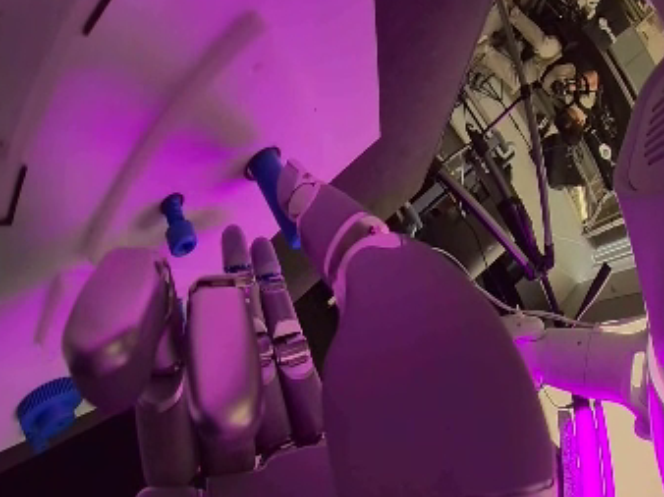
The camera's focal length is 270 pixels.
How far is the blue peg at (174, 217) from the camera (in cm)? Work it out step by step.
Actual size ≈ 2.5 cm
Opposite edges: (168, 197), (187, 255)
Size in the image = √((187 − 168)² + (255 − 197)²) = 61 px
Depth = focal length × actual size / size in the image = 270 × 2.5 / 61 = 11.1 cm
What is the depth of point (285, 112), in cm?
12.5
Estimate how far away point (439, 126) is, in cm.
32.6
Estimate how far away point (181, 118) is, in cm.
8.3
